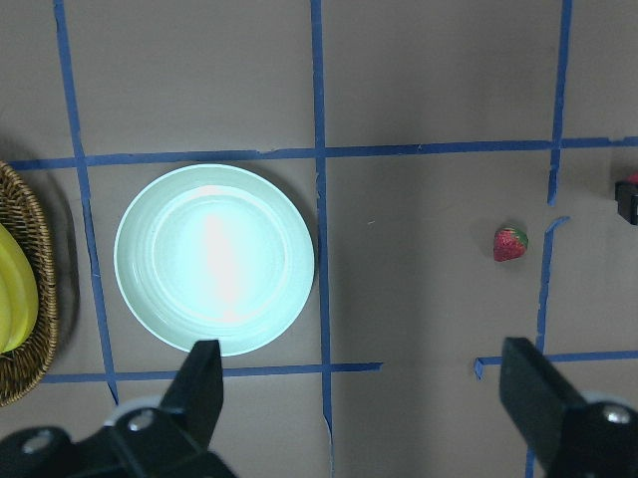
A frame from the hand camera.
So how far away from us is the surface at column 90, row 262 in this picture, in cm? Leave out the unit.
48.4
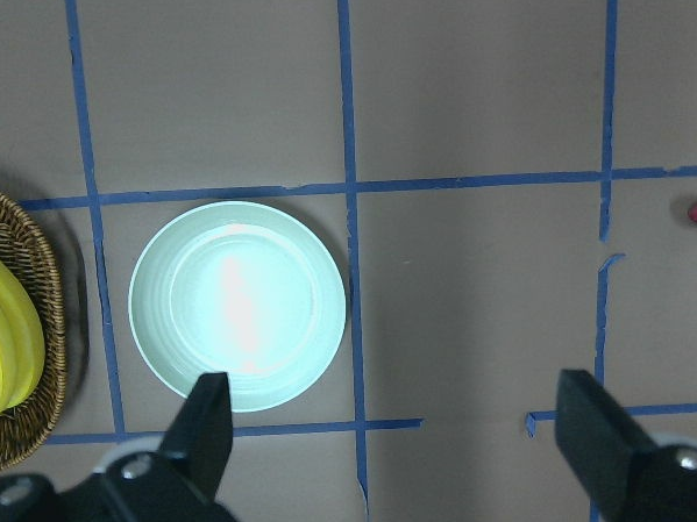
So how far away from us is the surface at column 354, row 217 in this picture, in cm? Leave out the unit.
50.8
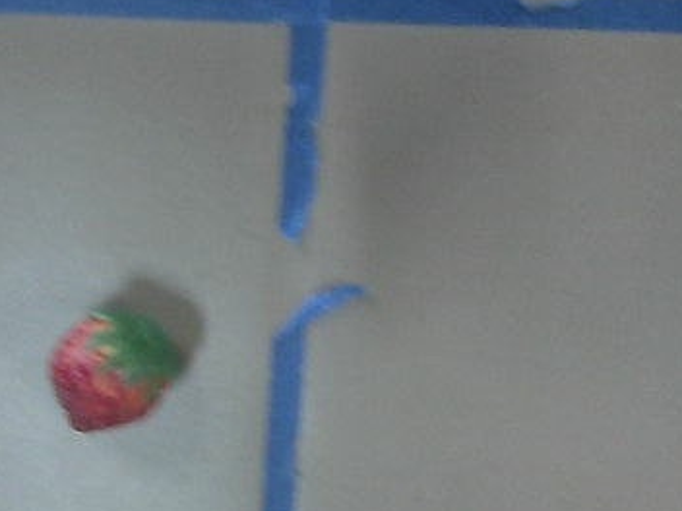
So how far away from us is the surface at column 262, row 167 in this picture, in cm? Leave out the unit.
24.3
